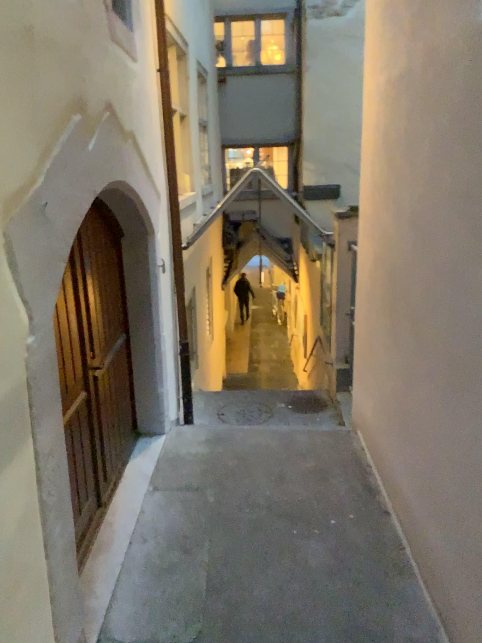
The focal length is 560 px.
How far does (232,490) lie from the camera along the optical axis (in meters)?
4.01

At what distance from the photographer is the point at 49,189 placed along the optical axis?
2117 millimetres

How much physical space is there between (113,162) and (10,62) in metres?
1.52

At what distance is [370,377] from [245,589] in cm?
198

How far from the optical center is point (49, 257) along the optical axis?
2113 millimetres

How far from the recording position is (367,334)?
4.50 meters

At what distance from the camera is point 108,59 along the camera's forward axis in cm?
317

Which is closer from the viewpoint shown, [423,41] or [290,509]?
[423,41]

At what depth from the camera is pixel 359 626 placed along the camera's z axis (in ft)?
9.14

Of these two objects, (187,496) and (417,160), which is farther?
(187,496)

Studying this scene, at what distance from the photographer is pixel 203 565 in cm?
323

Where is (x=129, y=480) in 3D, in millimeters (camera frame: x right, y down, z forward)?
(-840, 1195, 4188)

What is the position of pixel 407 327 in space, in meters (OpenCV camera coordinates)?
(0.96, 0.03, 3.22)

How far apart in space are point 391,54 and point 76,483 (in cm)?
325

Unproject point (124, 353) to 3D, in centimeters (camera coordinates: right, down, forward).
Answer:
(-98, 27, 467)

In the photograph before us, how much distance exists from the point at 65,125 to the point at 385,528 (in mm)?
2968

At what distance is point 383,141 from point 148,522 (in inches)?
117

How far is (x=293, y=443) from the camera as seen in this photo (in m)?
4.76

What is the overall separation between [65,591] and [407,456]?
1987mm

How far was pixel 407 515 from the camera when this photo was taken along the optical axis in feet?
10.9

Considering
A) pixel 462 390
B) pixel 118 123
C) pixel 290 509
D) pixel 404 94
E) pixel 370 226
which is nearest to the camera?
pixel 462 390

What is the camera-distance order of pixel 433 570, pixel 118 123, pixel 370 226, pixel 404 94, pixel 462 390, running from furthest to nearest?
pixel 370 226 → pixel 118 123 → pixel 404 94 → pixel 433 570 → pixel 462 390

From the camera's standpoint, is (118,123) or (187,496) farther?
(187,496)
